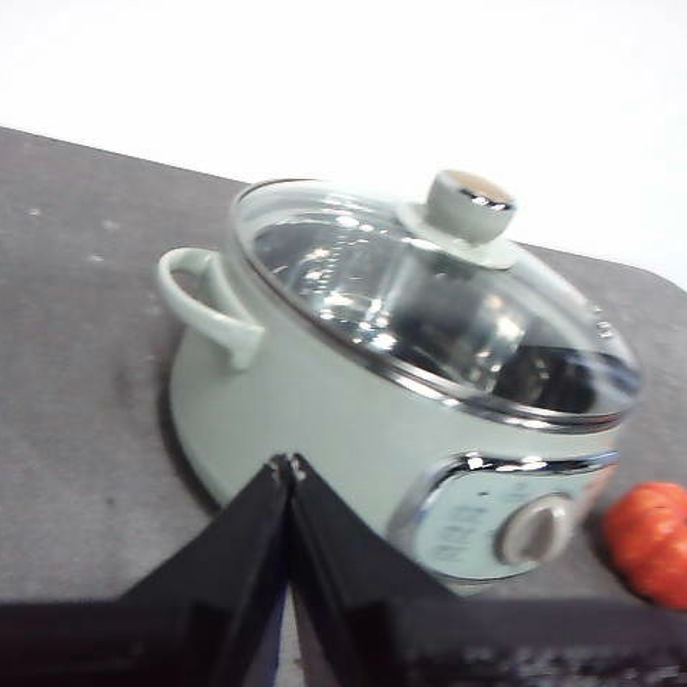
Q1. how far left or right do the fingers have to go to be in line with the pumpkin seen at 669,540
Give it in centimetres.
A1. right 23.8 centimetres

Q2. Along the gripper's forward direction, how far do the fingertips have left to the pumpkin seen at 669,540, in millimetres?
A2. about 223 millimetres

